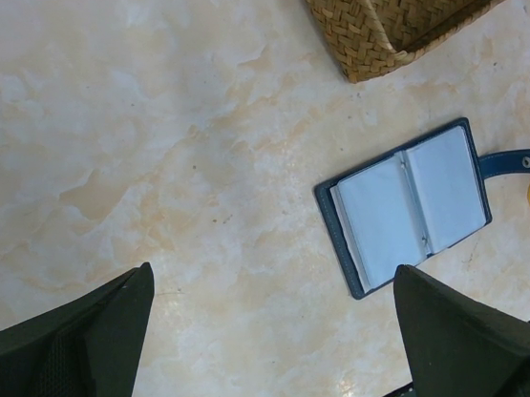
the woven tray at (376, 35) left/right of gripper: right
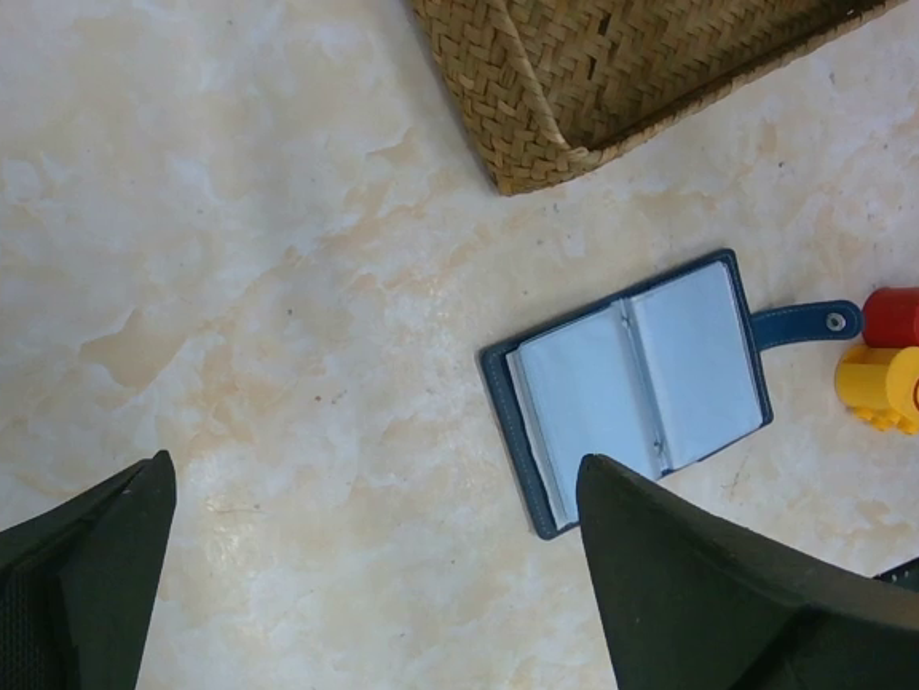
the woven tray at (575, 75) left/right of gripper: right
